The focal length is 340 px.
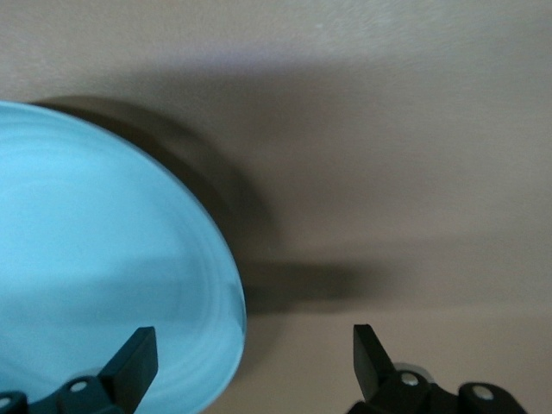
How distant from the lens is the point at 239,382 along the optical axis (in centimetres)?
21.5

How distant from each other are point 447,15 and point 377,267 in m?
0.116

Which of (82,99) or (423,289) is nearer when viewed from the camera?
(82,99)

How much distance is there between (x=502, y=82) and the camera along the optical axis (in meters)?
0.135

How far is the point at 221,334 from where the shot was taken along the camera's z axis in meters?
0.186

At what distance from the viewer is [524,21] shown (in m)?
0.126

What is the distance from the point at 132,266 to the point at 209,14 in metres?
0.130

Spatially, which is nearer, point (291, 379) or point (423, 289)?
point (423, 289)

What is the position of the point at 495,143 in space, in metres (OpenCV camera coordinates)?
(0.095, -0.028, 0.145)

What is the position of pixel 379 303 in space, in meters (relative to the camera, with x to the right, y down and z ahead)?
(0.055, 0.052, 0.182)

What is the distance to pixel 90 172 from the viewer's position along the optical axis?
6.34 inches

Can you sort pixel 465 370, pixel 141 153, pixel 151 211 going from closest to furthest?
pixel 141 153
pixel 151 211
pixel 465 370

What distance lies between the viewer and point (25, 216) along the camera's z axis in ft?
0.572

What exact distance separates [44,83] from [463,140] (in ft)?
0.617

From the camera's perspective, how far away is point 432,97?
0.457 feet

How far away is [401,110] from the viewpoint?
142 millimetres
